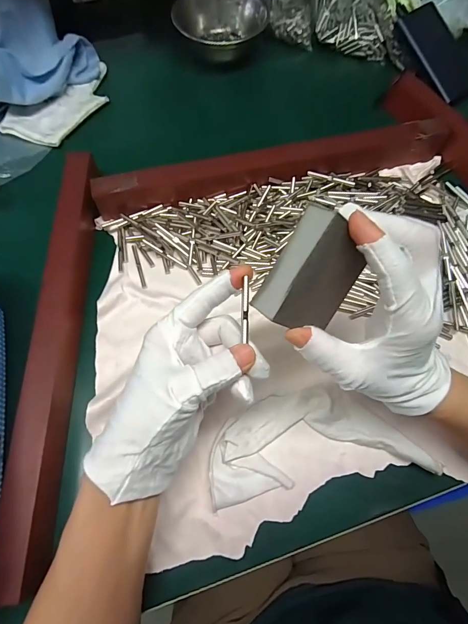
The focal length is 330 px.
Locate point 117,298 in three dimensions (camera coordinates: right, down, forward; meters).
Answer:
(-0.118, -0.014, 0.332)

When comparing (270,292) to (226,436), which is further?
(226,436)

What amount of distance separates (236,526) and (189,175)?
0.34 m

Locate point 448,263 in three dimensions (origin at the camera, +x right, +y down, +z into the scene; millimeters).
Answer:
(219, -49, 345)

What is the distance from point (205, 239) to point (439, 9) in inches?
18.45

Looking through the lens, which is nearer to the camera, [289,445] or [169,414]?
[169,414]

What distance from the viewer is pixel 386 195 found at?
37.2cm

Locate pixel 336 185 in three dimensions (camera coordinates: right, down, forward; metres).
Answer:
(0.114, -0.141, 0.378)

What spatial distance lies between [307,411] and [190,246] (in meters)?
0.20

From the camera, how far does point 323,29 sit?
48.1 cm

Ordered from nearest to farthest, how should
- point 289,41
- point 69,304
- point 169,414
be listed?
point 169,414 → point 69,304 → point 289,41

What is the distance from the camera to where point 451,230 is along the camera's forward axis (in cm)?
36.1

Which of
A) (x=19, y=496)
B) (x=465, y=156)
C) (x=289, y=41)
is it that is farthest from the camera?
(x=289, y=41)

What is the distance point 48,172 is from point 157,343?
34.0cm

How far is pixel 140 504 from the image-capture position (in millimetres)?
206

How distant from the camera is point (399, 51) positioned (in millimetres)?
470

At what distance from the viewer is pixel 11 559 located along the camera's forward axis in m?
0.22

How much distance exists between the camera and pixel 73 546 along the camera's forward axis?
0.641 feet

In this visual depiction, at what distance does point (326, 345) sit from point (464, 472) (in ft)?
0.64

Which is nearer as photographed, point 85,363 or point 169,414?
point 169,414

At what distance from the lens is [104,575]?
19.5 centimetres

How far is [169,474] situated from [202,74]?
1.807 ft

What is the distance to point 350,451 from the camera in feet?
0.92
